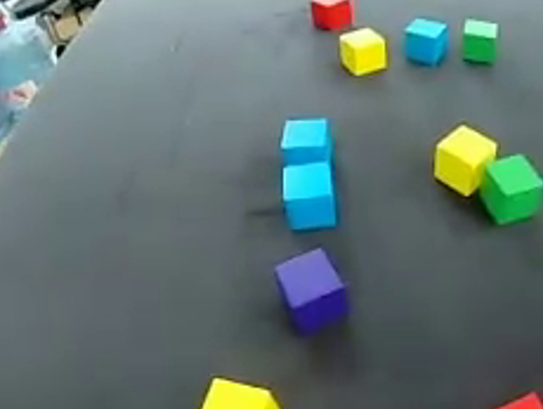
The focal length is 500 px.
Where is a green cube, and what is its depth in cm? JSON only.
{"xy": [511, 192], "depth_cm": 28.4}
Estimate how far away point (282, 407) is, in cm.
26.1
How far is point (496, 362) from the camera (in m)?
0.257
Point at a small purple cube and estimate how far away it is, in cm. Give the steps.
Position in the image: (312, 287)
Edges: (297, 258), (327, 322)
Size in the image = sqrt((327 - 297)^2 + (322 - 258)^2) = 71 px
True size ≈ 3.9 cm
Distance from the camera = focal length * true size / size in the image = 500 * 3.9 / 71 = 27.5 cm
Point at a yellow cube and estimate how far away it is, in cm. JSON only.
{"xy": [463, 152], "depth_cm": 30.6}
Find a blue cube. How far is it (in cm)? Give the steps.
Position in the image: (308, 180)
Edges: (305, 163), (312, 227)
Size in the image = sqrt((312 - 305)^2 + (227 - 163)^2) = 64 px
True size ≈ 4.1 cm
Distance from the camera = focal length * true size / size in the image = 500 * 4.1 / 64 = 32.0 cm
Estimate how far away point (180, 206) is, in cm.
35.4
